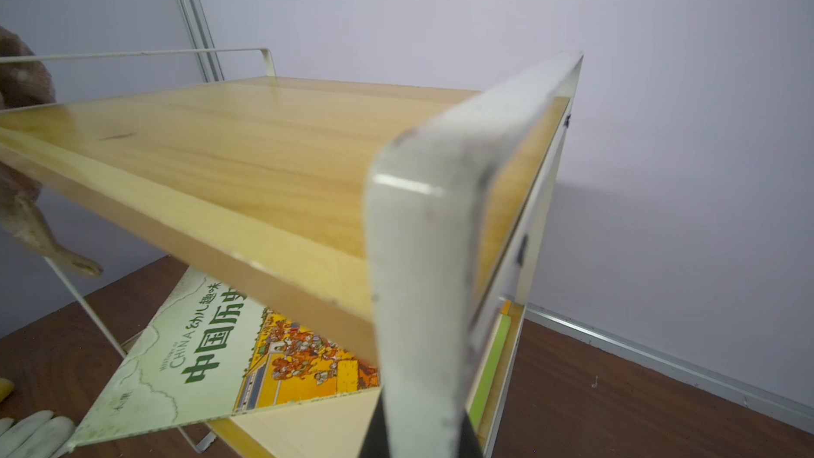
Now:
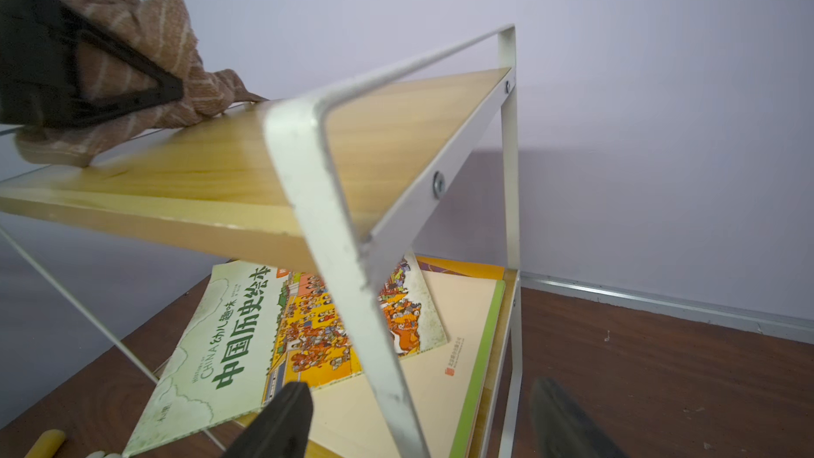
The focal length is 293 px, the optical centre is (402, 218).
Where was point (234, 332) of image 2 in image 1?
[213, 320]
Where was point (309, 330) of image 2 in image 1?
[296, 333]
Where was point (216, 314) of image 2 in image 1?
[196, 294]
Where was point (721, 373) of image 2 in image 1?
[704, 441]
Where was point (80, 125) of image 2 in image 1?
moved
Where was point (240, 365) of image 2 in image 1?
[216, 359]
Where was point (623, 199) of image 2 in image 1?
[635, 248]
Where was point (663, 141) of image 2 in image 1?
[687, 198]
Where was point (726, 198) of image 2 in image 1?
[739, 268]
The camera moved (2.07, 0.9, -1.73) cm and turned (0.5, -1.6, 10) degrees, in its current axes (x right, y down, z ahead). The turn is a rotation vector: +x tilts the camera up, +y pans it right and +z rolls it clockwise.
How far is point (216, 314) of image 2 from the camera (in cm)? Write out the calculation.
In image 1: (196, 294)
Lens distortion: small
Without the rotation = (196, 294) rotated by (-0.5, 1.6, -10) degrees = (224, 329)
Disparity in y = 329 - 314 = 15 px
Pixels from centre = 329 - 218 = 111 px
Depth = (focal length * move down - pixels from centre * move ahead) / disparity = (293 * 0.9 - 111 * (-1.73)) / 15 = (263.7 - (-192.03)) / 15 = 455.73 / 15 = 30.4 cm
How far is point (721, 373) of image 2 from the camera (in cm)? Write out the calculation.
In image 1: (704, 441)
Lens distortion: small, but non-square pixels can throw off triangulation
Estimated depth ≈ 34.3 cm
